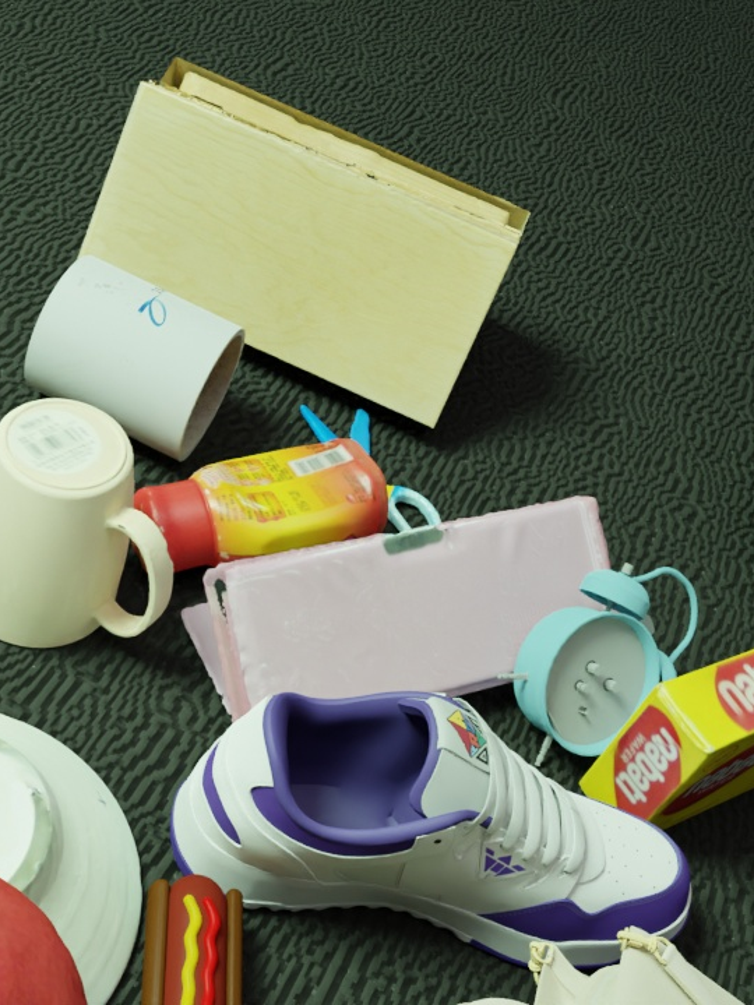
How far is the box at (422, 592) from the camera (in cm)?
67.8
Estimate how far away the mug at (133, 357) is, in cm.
74.2
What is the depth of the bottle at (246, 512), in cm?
68.3
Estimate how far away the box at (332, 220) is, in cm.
82.2
